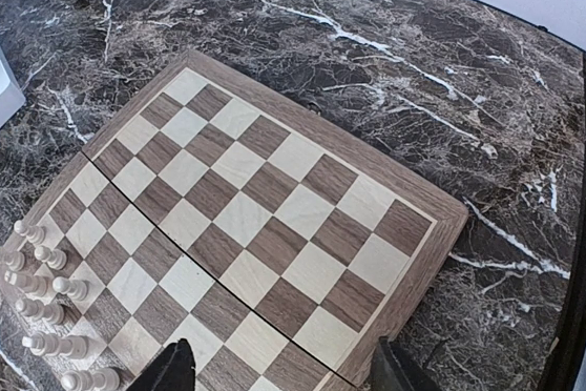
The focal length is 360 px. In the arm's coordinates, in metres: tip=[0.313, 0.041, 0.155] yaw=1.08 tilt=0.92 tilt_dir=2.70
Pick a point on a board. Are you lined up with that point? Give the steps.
Board: at (229, 224)
Where the gripper would land if it went straight down: (297, 354)
Gap right in the picture ~ -0.045 m
Gap up in the picture ~ 0.087 m
Picture right, in the arm's axes = (cos(yaw), sin(yaw)) = (cos(1.08), sin(1.08)) = (0.471, 0.882)
Picture up, in the arm's axes = (-sin(yaw), cos(yaw)) = (-0.882, 0.471)
Move = gap right * picture right + gap up * picture up = -0.045 * (0.471, 0.882) + 0.087 * (-0.882, 0.471) = (-0.098, 0.001) m
New position = tip + move = (0.313, 0.041) + (-0.098, 0.001) = (0.215, 0.042) m
Distance to move = sqrt((-0.098)**2 + 0.001**2) = 0.098 m
Lined up (within 0.02 m)? 0.098 >= 0.02, so no
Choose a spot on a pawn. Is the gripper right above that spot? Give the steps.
Pawn: at (54, 259)
Where the gripper would land if it went straight down: (297, 354)
Gap right in the picture ~ -0.181 m
Gap up in the picture ~ 0.055 m
Picture right, in the arm's axes = (cos(yaw), sin(yaw)) = (cos(1.08), sin(1.08)) = (0.471, 0.882)
Picture up, in the arm's axes = (-sin(yaw), cos(yaw)) = (-0.882, 0.471)
Move = gap right * picture right + gap up * picture up = -0.181 * (0.471, 0.882) + 0.055 * (-0.882, 0.471) = (-0.134, -0.134) m
New position = tip + move = (0.313, 0.041) + (-0.134, -0.134) = (0.179, -0.093) m
Distance to move = sqrt((-0.134)**2 + (-0.134)**2) = 0.190 m
Lined up (within 0.02 m)? 0.190 >= 0.02, so no
